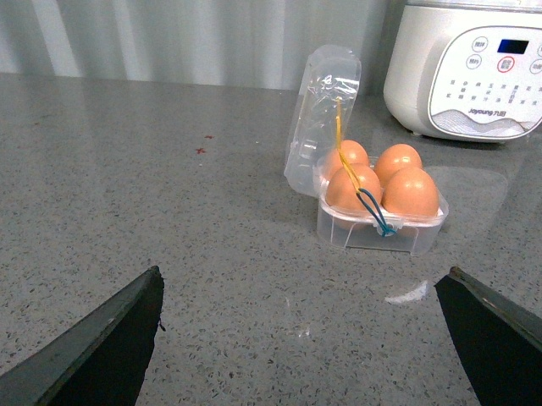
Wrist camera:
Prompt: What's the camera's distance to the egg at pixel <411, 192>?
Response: 9.8 inches

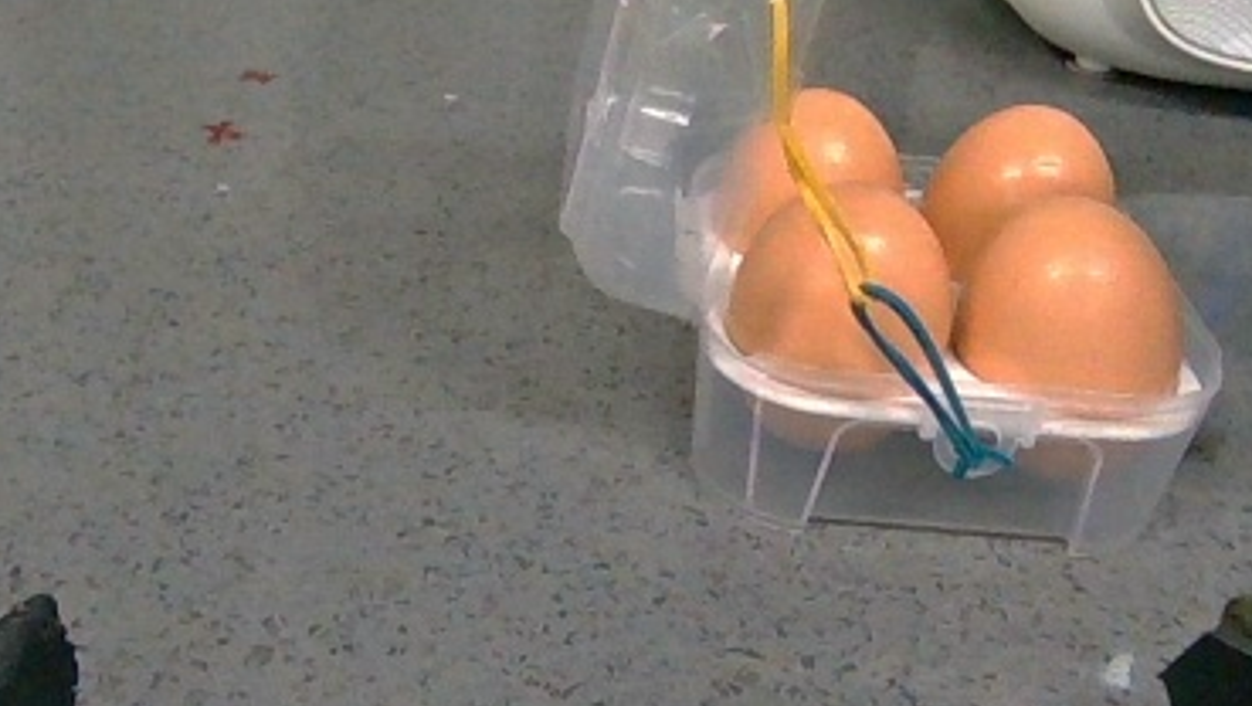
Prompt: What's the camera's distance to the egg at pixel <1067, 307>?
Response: 9.8 inches

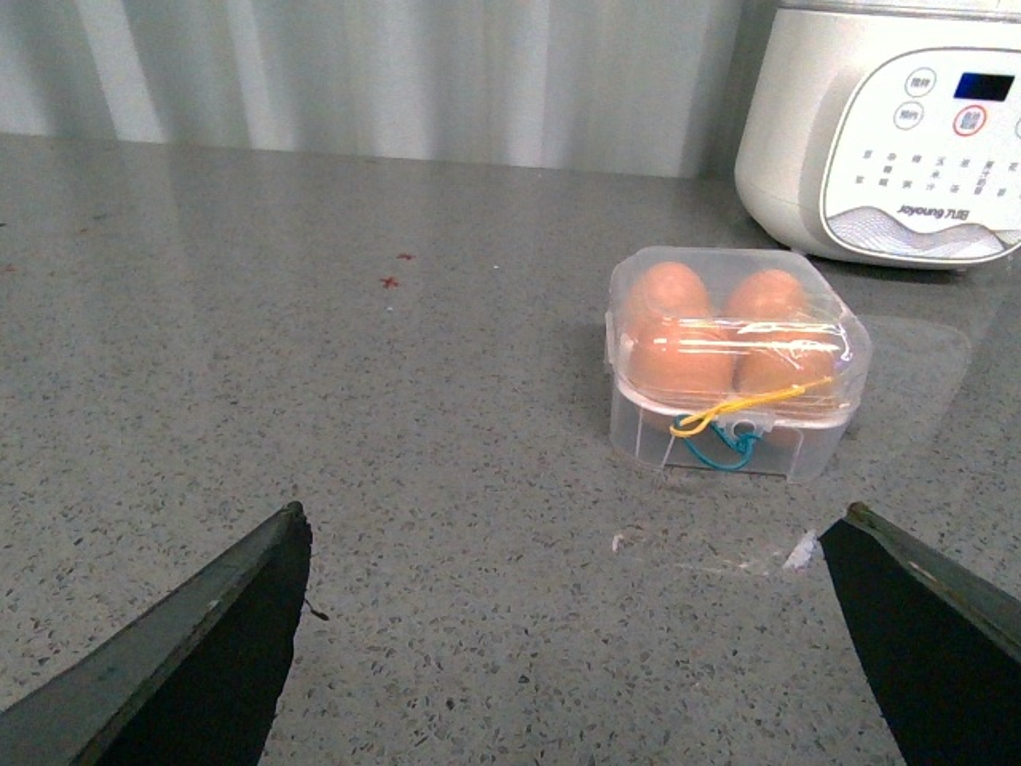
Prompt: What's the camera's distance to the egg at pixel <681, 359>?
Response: 9.7 inches

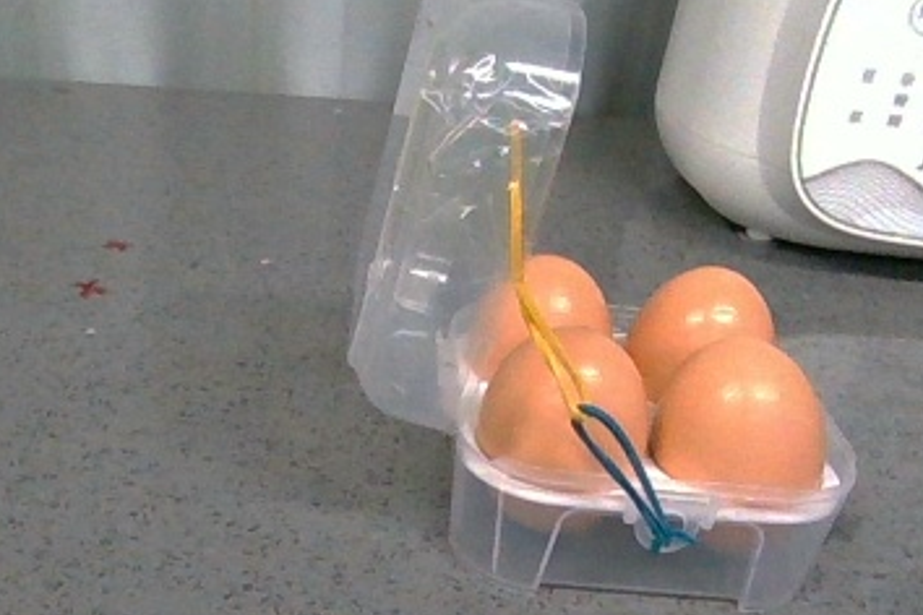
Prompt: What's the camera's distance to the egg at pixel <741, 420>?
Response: 9.8 inches

